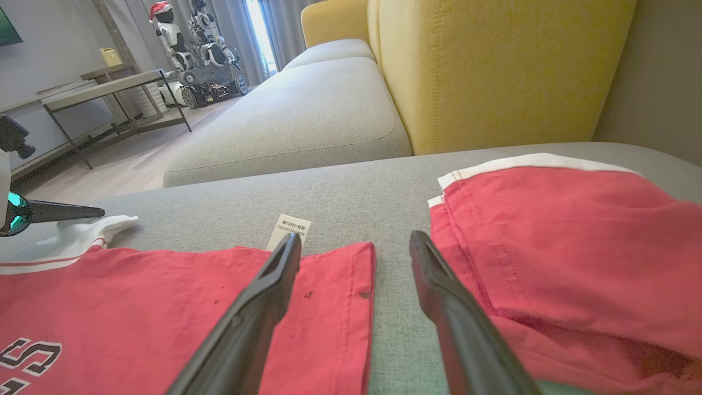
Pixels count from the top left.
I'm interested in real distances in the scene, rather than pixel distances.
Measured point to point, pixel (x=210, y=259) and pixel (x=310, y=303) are 4.1 in apart.
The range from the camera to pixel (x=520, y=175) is 7.7 in.
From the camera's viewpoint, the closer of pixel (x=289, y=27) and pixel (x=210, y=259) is pixel (x=210, y=259).
